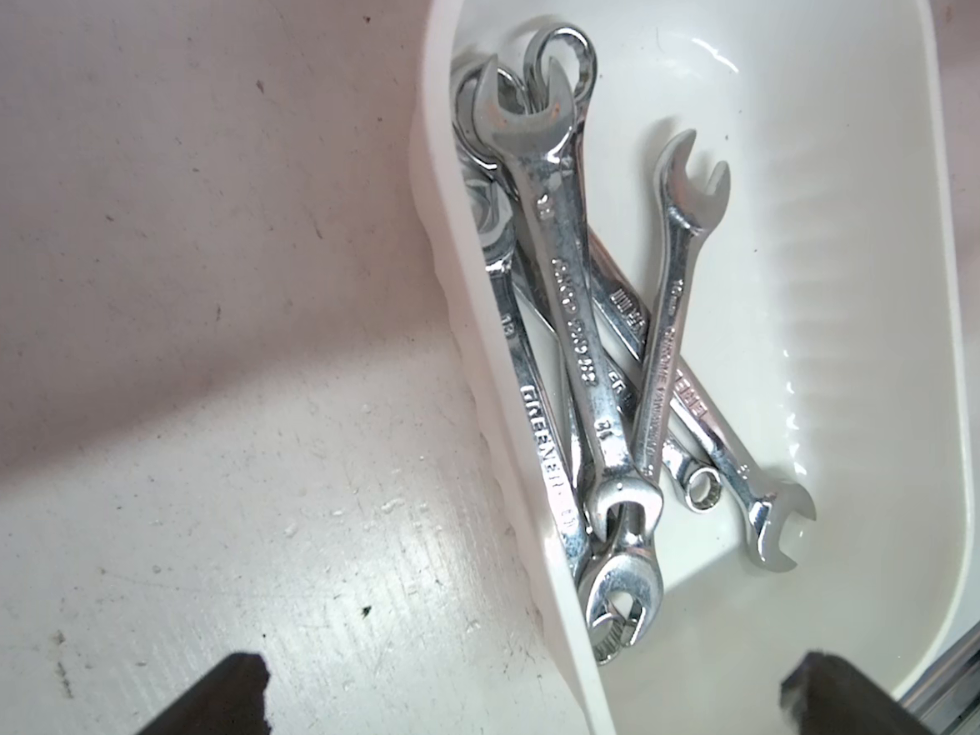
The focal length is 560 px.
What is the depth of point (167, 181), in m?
0.14
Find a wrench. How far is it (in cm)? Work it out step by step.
Pixel: (526, 138)
Opposite edges: (523, 113), (612, 512)
Size in the image = √((612 − 523)² + (512 − 113)²) = 409 px
Physical size ≈ 12.8 cm
Distance = focal length × physical size ÷ size in the image = 560 × 12.8 ÷ 409 = 17.5 cm
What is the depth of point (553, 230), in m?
0.18
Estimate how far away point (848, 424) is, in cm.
22.6
